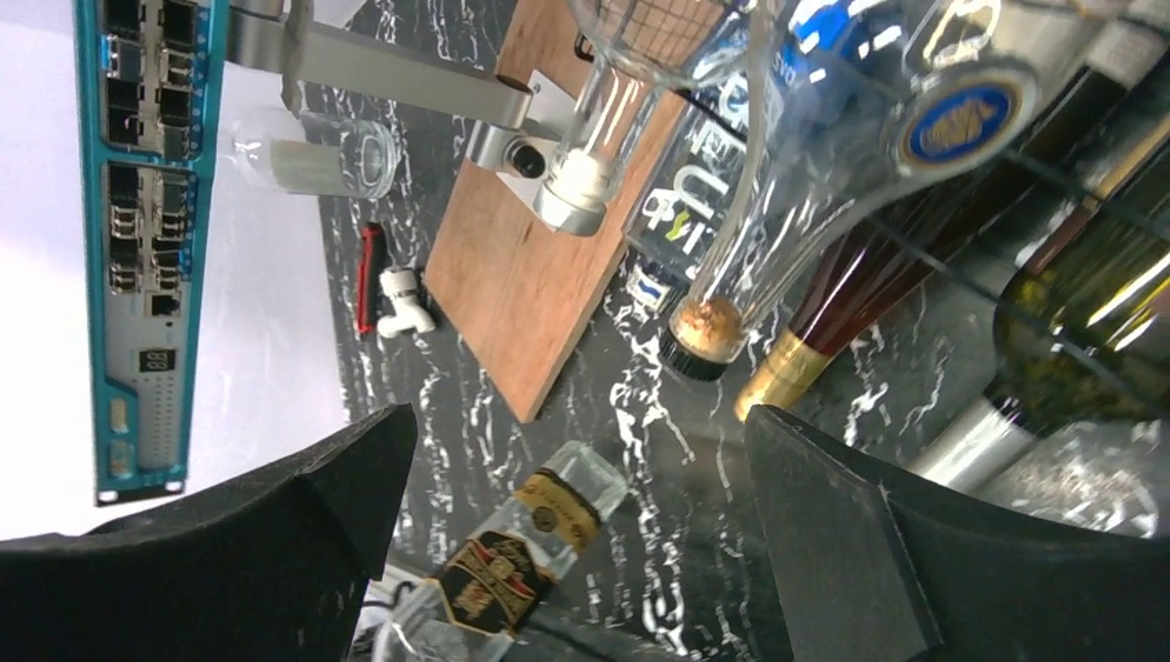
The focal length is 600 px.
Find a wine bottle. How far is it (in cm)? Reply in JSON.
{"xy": [867, 276], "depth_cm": 28.9}
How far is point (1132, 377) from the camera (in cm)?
21.0
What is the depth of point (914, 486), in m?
0.09
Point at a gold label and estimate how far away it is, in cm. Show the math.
Location: (566, 516)
Endpoints: (527, 480), (590, 543)
Size in pixels = √((590 − 527)² + (543 − 480)²) = 89 px
True size ≈ 6.3 cm
Depth = focal length × true size ÷ size in pixels = 600 × 6.3 ÷ 89 = 42.5 cm
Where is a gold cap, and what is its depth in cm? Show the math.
Location: (794, 364)
Endpoints: (758, 369), (798, 398)
Size in pixels = √((798 − 758)² + (398 − 369)²) = 49 px
True size ≈ 2.7 cm
Depth = focal length × true size ÷ size in pixels = 600 × 2.7 ÷ 49 = 33.1 cm
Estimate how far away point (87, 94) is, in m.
0.21
